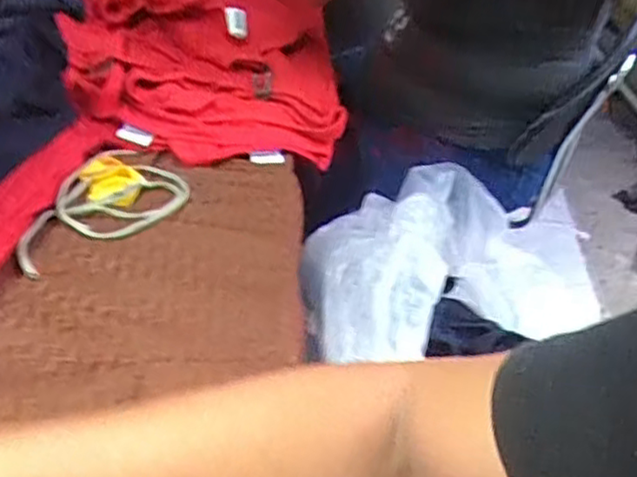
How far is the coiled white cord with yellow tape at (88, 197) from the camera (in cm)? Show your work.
Edges: (16, 262), (183, 178)
True size ~ 17.7 cm
Apparent size = sqrt((183 - 16)**2 + (262 - 178)**2) = 187 px
Focal length ~ 690 px
Depth = focal length * true size / apparent size = 690 * 17.7 / 187 = 65.3 cm
